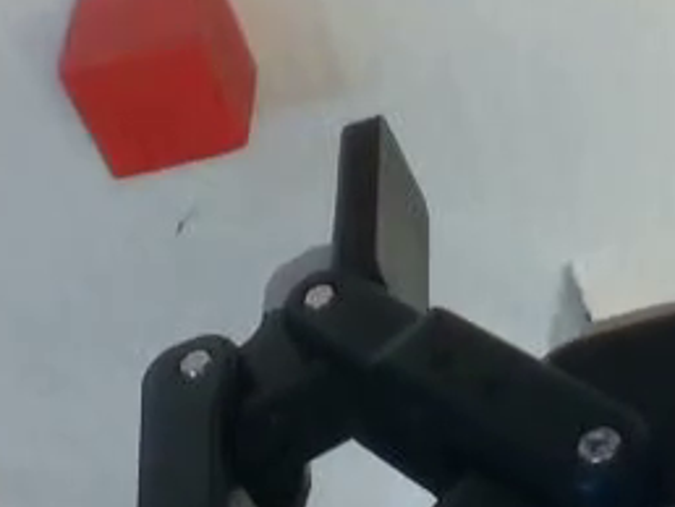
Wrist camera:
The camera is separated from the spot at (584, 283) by 26 in.
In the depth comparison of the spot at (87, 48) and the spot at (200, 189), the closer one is the spot at (87, 48).
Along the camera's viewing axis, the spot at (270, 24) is 23 in out.
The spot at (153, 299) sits 26 in from the camera.
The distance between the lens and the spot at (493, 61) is 23 in.
